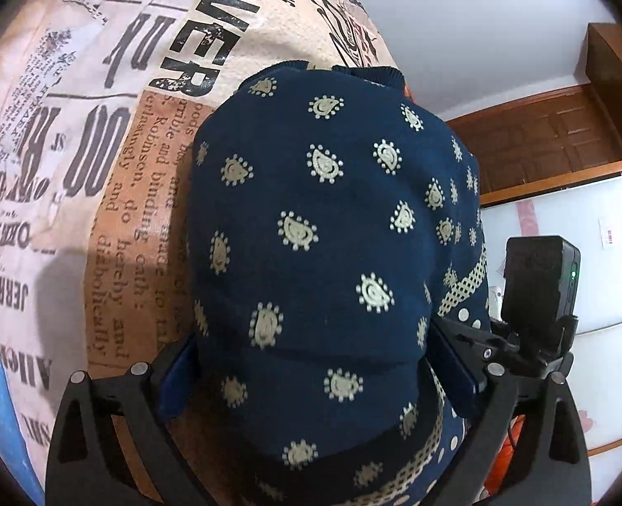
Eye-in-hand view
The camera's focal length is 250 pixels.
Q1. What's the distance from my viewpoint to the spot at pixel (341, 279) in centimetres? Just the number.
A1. 7.1

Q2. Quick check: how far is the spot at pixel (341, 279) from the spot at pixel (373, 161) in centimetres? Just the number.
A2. 3.9

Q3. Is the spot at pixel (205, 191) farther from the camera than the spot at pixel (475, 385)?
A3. yes

